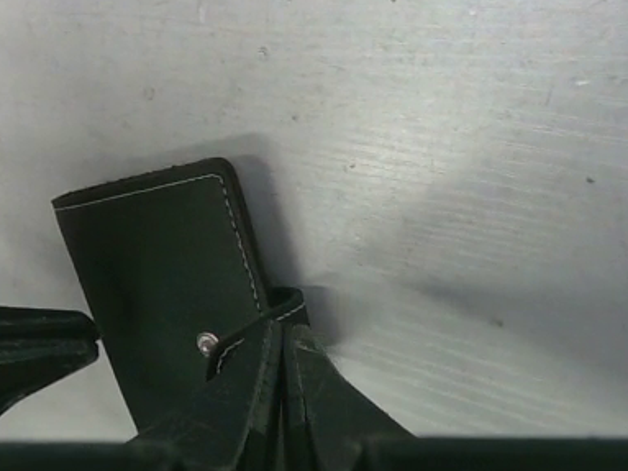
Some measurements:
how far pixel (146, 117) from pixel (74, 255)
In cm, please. 5.3
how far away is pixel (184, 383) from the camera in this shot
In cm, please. 20.0
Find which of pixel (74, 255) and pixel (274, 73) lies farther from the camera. pixel (74, 255)
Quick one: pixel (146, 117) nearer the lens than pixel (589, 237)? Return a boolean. False
